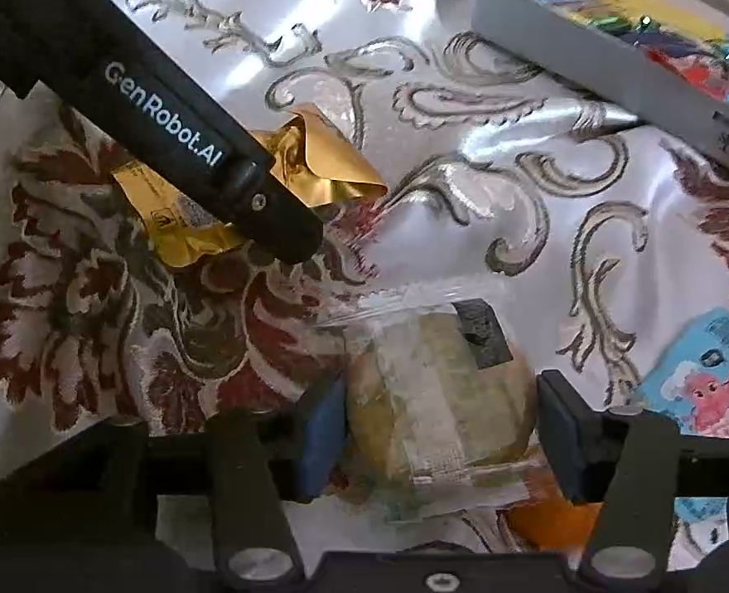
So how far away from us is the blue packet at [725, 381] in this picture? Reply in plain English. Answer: It's roughly 21.0 cm from the lens.
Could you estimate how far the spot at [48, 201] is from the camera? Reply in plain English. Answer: 15.7 cm or so.
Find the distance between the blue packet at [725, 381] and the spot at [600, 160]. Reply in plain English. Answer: The distance is about 11.6 cm.
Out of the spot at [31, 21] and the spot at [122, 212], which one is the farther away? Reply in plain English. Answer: It would be the spot at [122, 212].
